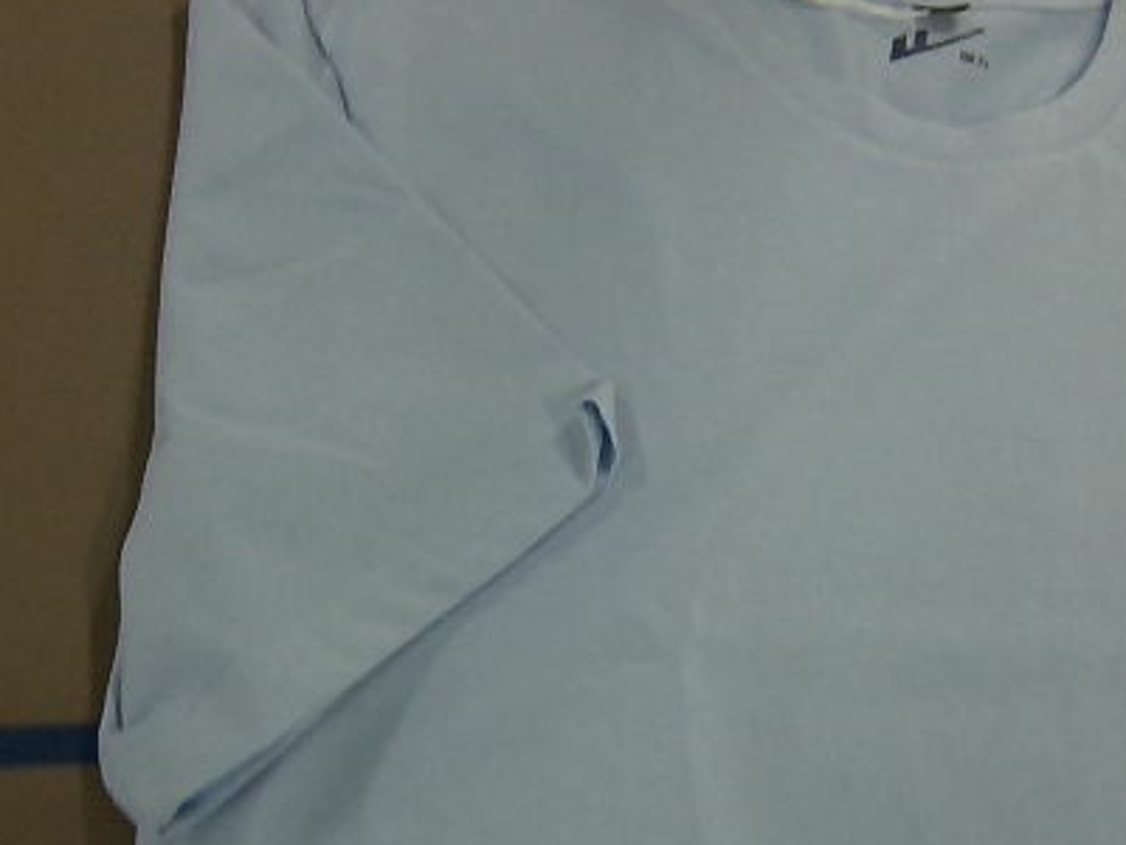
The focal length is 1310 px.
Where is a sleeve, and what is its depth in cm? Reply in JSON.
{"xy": [378, 429], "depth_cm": 34.5}
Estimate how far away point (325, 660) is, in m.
0.316
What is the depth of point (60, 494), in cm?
32.6
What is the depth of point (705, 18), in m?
0.439
